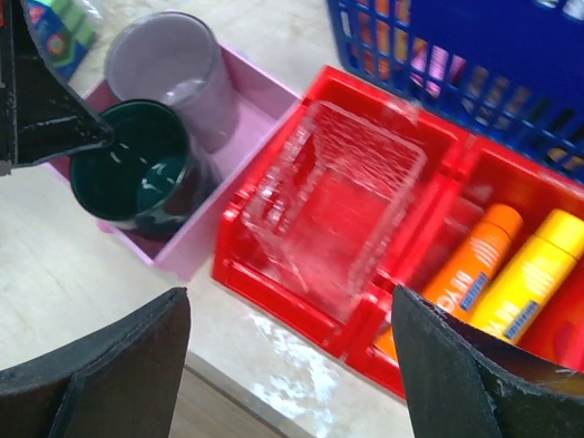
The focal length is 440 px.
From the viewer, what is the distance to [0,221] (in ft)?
1.36

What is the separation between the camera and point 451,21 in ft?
0.92

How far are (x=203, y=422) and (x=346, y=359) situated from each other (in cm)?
11.6

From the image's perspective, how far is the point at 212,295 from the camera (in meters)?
0.37

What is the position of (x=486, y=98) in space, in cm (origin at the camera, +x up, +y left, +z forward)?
(8.8, -14.3, 32.6)

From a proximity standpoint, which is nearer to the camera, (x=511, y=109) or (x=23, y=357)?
(x=511, y=109)

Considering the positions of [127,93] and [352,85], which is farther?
[127,93]

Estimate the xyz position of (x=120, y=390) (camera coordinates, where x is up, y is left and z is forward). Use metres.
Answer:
(-0.035, 0.035, 0.088)

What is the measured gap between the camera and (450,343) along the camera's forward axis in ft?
0.30

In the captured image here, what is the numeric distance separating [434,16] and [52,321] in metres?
0.38

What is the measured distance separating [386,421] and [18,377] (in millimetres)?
304

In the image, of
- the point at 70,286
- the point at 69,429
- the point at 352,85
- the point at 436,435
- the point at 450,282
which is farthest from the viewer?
the point at 70,286

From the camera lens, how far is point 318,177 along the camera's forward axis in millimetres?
371

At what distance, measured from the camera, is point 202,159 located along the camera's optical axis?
0.32m

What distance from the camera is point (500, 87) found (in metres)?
0.31

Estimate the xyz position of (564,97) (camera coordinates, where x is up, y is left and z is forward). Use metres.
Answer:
(0.076, -0.172, 0.278)

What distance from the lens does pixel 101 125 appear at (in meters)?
0.30

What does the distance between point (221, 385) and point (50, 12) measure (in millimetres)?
368

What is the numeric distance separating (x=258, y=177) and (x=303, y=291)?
0.10m

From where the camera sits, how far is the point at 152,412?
106 mm

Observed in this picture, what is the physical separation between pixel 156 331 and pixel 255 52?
1.251ft

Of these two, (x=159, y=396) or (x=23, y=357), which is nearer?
(x=159, y=396)

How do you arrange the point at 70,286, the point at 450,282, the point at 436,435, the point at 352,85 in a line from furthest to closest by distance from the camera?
the point at 70,286, the point at 352,85, the point at 450,282, the point at 436,435
